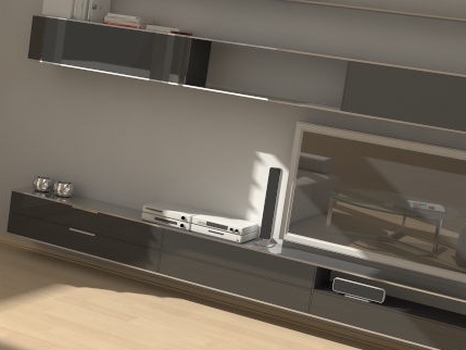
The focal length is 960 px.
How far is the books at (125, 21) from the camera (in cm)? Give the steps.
Endpoints: (104, 17), (149, 23)
True size ≈ 29.8 cm
Size in the image = √((149 - 104)² + (23 - 17)²) = 45 px
Depth = focal length · true size / size in the image = 960 · 29.8 / 45 = 635.7 cm
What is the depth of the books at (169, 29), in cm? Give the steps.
Endpoints: (145, 27), (192, 34)
True size ≈ 29.9 cm
Size in the image = √((192 - 145)² + (34 - 27)²) = 48 px
Depth = focal length · true size / size in the image = 960 · 29.9 / 48 = 598.0 cm
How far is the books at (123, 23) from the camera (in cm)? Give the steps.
Endpoints: (103, 21), (145, 26)
True size ≈ 26.9 cm
Size in the image = √((145 - 103)² + (26 - 21)²) = 42 px
Depth = focal length · true size / size in the image = 960 · 26.9 / 42 = 614.9 cm
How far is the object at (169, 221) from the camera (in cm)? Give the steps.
Endpoints: (141, 216), (189, 222)
True size ≈ 31.4 cm
Size in the image = √((189 - 141)² + (222 - 216)²) = 48 px
Depth = focal length · true size / size in the image = 960 · 31.4 / 48 = 628.0 cm
